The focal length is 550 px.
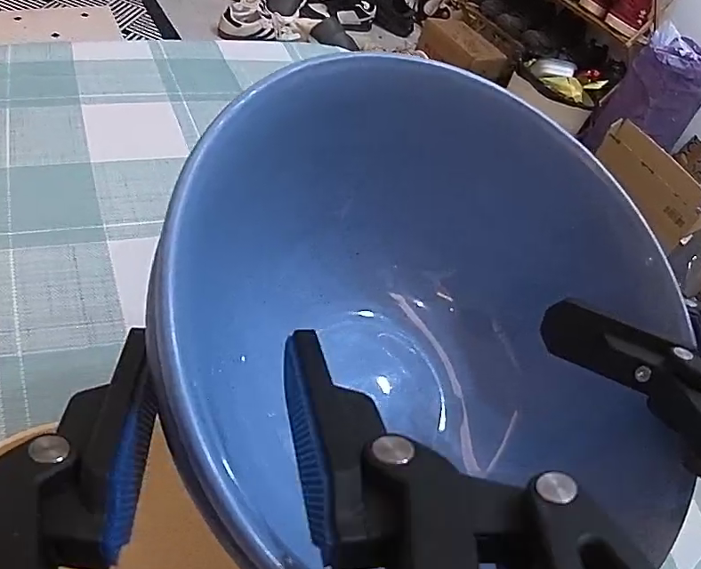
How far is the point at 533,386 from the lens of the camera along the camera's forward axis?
229 mm

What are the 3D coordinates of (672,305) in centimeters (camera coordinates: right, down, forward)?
(13.5, 1.4, 20.0)

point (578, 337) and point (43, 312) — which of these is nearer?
point (578, 337)

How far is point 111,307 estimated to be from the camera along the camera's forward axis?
35.5 cm

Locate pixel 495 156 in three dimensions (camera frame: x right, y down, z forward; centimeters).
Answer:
(6.3, -5.2, 22.4)

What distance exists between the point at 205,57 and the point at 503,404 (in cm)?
54.8

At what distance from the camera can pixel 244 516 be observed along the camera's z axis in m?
0.093

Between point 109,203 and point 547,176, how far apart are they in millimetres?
339

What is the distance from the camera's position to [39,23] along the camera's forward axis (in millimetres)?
1470

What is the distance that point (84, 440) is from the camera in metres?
0.079

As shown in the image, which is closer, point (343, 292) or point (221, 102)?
point (343, 292)

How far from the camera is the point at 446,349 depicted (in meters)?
0.237

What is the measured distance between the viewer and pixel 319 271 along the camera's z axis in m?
0.211

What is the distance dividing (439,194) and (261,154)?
8.8 cm

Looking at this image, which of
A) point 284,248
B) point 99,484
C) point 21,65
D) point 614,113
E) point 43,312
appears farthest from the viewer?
point 614,113

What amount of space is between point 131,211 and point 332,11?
1.964 m

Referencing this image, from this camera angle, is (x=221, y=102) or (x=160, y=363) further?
(x=221, y=102)

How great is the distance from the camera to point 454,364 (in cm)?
23.6

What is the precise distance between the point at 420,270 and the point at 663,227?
1.559 m

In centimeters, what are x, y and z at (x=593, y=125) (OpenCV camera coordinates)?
(88.5, -51.2, 174.4)

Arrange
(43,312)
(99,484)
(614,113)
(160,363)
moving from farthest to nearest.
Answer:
(614,113) → (43,312) → (160,363) → (99,484)

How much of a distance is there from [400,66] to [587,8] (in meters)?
1.968

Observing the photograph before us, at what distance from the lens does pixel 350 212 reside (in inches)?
8.36
